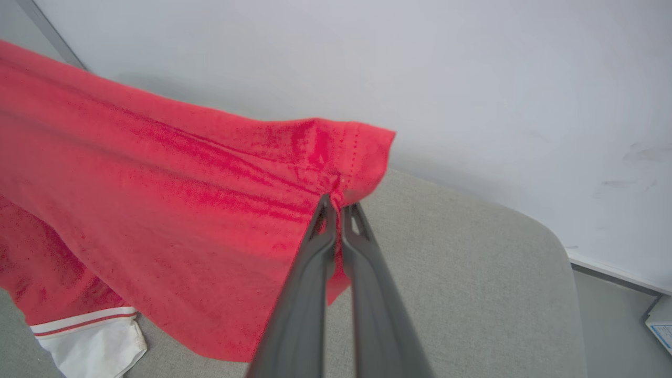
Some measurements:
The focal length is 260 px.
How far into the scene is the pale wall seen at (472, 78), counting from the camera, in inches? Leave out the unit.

16.5

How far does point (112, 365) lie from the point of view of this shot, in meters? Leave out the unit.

0.272

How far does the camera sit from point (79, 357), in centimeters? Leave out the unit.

27.1

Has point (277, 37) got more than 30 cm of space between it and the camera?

yep

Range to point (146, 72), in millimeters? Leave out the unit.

674

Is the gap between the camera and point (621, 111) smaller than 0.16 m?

nope

